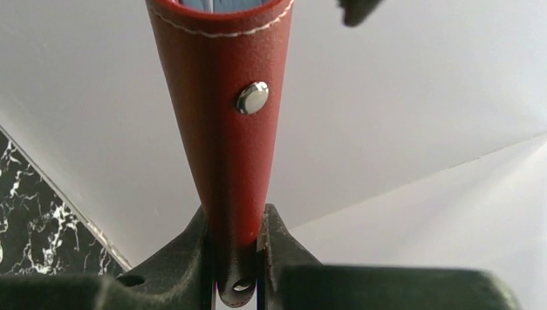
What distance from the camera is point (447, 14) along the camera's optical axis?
63.0cm

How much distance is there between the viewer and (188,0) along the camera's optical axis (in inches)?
2.99

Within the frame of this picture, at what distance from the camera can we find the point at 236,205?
0.309ft

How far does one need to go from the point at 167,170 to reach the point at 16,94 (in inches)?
10.78

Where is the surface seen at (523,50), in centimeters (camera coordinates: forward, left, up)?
(70.3, -45.4, 19.0)

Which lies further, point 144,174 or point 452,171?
point 452,171

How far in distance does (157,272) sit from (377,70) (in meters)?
0.64

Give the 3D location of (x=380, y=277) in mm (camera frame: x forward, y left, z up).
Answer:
(34, -10, -11)

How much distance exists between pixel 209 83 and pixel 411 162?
0.79 meters

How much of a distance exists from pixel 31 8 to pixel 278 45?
603 mm

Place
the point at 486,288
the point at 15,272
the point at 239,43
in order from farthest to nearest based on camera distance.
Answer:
the point at 15,272 → the point at 239,43 → the point at 486,288

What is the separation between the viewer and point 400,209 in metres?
0.80

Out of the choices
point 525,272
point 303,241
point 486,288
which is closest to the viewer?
point 486,288

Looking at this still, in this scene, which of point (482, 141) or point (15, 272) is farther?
point (482, 141)

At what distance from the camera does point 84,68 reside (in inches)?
22.90

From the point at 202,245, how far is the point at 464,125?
2.589 ft

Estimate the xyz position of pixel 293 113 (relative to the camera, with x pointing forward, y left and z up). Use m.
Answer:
(0.674, -0.035, 0.072)

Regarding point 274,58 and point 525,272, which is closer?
point 274,58

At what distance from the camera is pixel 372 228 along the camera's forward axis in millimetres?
786

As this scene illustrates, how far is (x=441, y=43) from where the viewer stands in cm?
65.8

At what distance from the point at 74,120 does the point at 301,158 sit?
0.41 m

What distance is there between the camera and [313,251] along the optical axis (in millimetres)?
779

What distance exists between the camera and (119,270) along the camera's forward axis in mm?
757
